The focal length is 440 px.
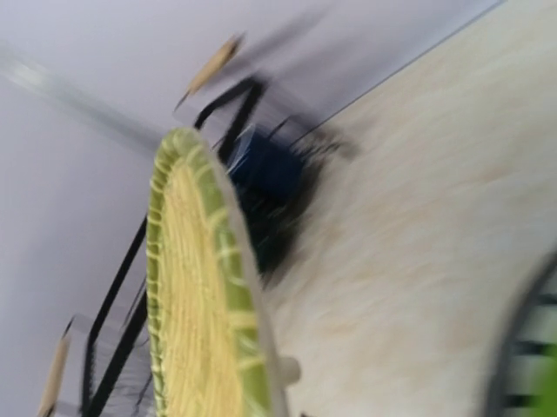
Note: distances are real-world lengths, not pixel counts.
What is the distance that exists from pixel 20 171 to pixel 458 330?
82.3 centimetres

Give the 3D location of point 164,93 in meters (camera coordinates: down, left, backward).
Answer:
(-0.203, 0.194, -0.755)

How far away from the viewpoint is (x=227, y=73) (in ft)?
2.187

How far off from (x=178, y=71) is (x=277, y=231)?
0.324m

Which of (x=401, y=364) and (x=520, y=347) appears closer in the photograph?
(x=520, y=347)

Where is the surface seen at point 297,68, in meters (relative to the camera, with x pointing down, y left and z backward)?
(-0.201, -0.033, -0.616)

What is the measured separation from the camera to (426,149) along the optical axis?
0.409m

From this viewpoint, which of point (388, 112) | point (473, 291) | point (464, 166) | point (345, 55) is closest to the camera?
point (473, 291)

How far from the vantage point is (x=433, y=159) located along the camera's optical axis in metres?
0.393

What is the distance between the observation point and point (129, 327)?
0.434 metres

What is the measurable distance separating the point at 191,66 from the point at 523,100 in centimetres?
50.3

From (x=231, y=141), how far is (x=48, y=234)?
20.96 inches

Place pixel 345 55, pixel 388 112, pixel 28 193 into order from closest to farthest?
pixel 388 112 < pixel 345 55 < pixel 28 193

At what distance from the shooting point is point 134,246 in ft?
2.371

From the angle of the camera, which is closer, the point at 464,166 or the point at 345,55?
the point at 464,166

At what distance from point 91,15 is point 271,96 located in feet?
1.019

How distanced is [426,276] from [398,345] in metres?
0.057

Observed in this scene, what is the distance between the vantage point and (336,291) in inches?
17.03

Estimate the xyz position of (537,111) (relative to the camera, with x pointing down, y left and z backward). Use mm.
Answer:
(-74, -200, -303)

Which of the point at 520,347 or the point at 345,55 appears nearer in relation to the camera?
the point at 520,347

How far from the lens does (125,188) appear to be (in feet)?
2.948

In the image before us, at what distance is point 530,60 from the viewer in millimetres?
332

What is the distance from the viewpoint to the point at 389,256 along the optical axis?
1.268 feet
